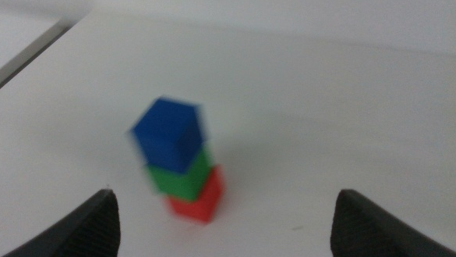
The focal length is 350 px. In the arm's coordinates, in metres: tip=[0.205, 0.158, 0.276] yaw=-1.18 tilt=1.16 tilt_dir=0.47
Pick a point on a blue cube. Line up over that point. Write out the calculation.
Blue cube: pixel (167, 133)
Spot straight below the gripper: below the image
Gap right in the image ≈ -0.065 m
Gap up in the image ≈ 0.165 m
Image right, in the arm's axes = (cos(yaw), sin(yaw)) = (cos(-1.18), sin(-1.18)) = (0.381, -0.925)
Image up, in the arm's axes = (-sin(yaw), cos(yaw)) = (0.925, 0.381)
Move = gap right × image right + gap up × image up = -0.065 × (0.381, -0.925) + 0.165 × (0.925, 0.381) = (0.128, 0.123) m
Goal = tip + move = (0.205, 0.158) + (0.128, 0.123) = (0.333, 0.281) m
Distance to move = √(0.128² + 0.123²) = 0.178 m
Lined up to begin with (within 0.02 m)? 0.178 ≥ 0.02, so no
